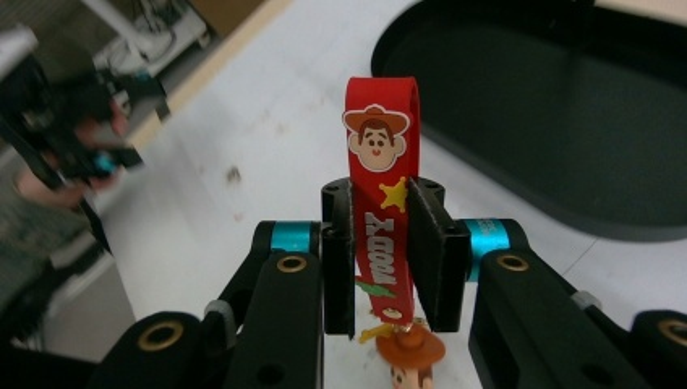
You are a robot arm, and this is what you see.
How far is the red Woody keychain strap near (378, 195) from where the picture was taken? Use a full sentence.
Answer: The red Woody keychain strap near (378, 195) lies at roughly 11.6 centimetres from the camera.
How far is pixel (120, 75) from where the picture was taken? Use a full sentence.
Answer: Pixel (120, 75) lies at roughly 35.8 centimetres from the camera.
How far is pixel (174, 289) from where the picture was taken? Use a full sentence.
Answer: Pixel (174, 289) lies at roughly 34.9 centimetres from the camera.
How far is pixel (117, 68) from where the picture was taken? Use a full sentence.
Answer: Pixel (117, 68) lies at roughly 198.7 centimetres from the camera.
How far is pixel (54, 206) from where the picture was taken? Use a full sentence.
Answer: Pixel (54, 206) lies at roughly 35.2 centimetres from the camera.
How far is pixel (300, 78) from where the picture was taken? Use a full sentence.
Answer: Pixel (300, 78) lies at roughly 41.6 centimetres from the camera.
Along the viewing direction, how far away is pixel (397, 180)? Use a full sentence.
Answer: Pixel (397, 180) appears at a camera distance of 11.0 centimetres.
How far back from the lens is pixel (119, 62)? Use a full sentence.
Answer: The distance from the camera to pixel (119, 62) is 201.4 centimetres.
